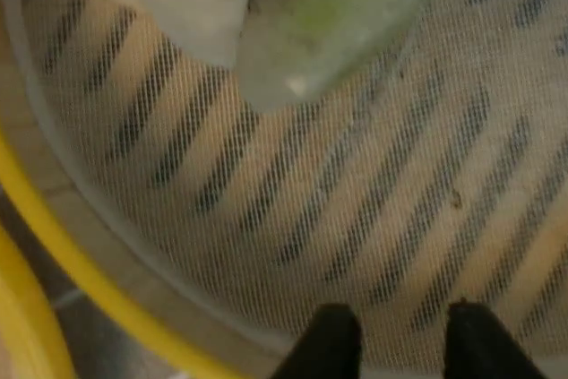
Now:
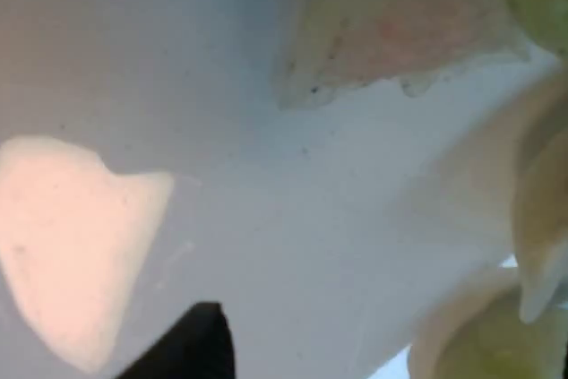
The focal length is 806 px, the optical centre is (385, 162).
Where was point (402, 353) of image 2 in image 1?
out of view
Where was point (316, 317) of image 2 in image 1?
out of view
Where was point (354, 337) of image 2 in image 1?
out of view
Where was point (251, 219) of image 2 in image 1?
out of view
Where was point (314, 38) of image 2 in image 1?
out of view
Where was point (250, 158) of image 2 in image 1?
out of view
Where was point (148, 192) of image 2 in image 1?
out of view
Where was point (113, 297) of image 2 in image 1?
out of view
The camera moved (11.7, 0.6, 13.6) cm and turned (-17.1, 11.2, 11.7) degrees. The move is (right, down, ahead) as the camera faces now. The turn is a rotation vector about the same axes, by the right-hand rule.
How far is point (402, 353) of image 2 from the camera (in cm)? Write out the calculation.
In image 1: out of view, so can't triangulate
Depth ~ 18.2 cm
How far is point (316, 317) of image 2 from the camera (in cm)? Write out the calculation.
In image 1: out of view, so can't triangulate
Depth ~ 17.4 cm
